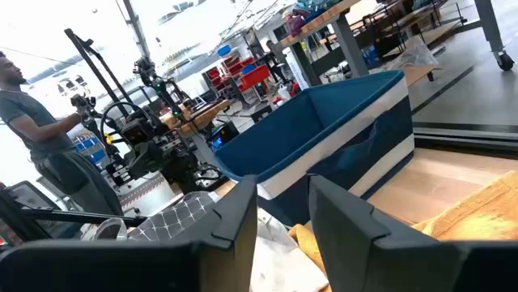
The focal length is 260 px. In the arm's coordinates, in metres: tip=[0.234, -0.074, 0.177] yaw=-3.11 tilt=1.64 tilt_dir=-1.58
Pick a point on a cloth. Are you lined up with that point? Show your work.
Cloth: at (481, 219)
Spot straight below the gripper: below the picture
Error right in the picture ≈ 0.129 m
Error up in the picture ≈ 0.107 m
Picture right, in the arm's axes = (cos(yaw), sin(yaw)) = (cos(-3.11), sin(-3.11)) = (-1.000, -0.032)
Picture up, in the arm's axes = (-sin(yaw), cos(yaw)) = (0.032, -1.000)
Move = error right × picture right + error up × picture up = 0.129 × (-1.000, -0.032) + 0.107 × (0.032, -1.000) = (-0.126, -0.111) m
Target = tip + move = (0.234, -0.074) + (-0.126, -0.111) = (0.108, -0.185) m
Distance to move = √((-0.126)² + (-0.111)²) = 0.168 m
Lined up (within 0.02 m)? 0.168 ≥ 0.02, so no
